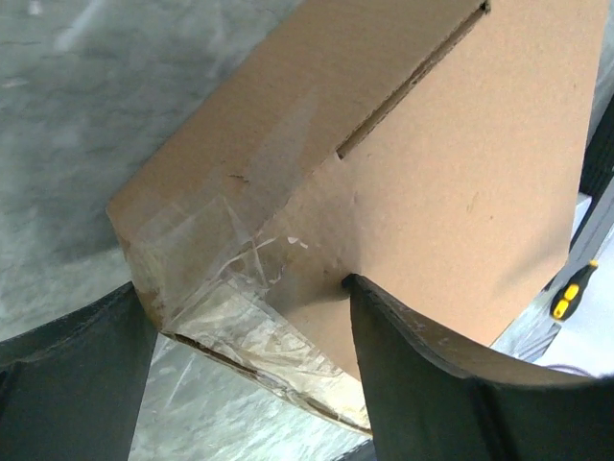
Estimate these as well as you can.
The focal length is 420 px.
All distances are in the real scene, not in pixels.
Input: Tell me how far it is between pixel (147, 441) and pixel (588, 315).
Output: Roughly 82.3 cm.
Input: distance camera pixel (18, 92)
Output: Roughly 10.9 cm.
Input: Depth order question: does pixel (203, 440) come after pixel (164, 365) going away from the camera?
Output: Yes.
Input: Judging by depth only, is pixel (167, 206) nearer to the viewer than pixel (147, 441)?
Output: Yes.
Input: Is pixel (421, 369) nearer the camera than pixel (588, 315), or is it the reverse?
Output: Pixel (421, 369).
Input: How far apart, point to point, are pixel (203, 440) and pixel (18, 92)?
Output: Roughly 23.2 cm.
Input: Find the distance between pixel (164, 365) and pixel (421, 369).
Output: Roughly 16.0 cm.
